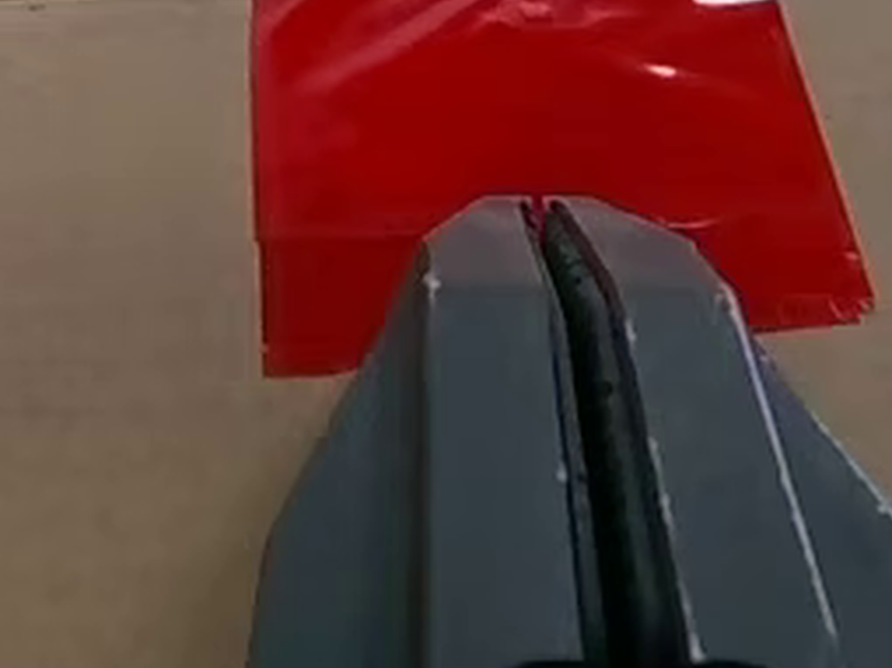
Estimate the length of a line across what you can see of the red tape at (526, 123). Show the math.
Actual span ≈ 4.7 cm
Edges: (253, 150), (810, 96)
Span in pixels = sqrt((810 - 253)^2 + (150 - 96)^2) = 560 px
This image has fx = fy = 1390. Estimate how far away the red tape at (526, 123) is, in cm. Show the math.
Depth = focal length * actual span / span in pixels = 1390 * 4.7 / 560 = 11.7 cm
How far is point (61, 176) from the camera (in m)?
0.110
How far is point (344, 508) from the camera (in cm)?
6.6
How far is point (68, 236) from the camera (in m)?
0.107
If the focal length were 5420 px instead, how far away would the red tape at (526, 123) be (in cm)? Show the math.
Depth = focal length * actual span / span in pixels = 5420 * 4.7 / 560 = 45.5 cm
